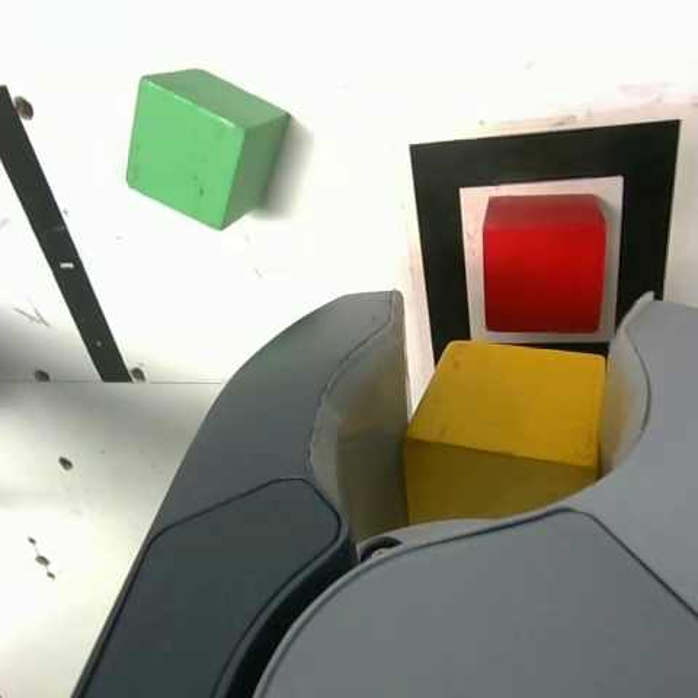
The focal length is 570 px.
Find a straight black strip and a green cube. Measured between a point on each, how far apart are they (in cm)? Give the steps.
Straight black strip: at (47, 234), depth: about 27.3 cm
Green cube: at (204, 146), depth: about 19.5 cm
Offset in the image plane: about 10.5 cm
Depth offset = 27.3 - 19.5 = 7.8 cm
Total distance = sqrt(offset in the image plane^2 + depth offset^2) = sqrt(10.5^2 + 7.8^2) = 13.1 cm
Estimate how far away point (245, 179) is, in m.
0.210
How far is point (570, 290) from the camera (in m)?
0.194
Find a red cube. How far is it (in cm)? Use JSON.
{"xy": [543, 261], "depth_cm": 19.0}
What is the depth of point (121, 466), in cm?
34.8
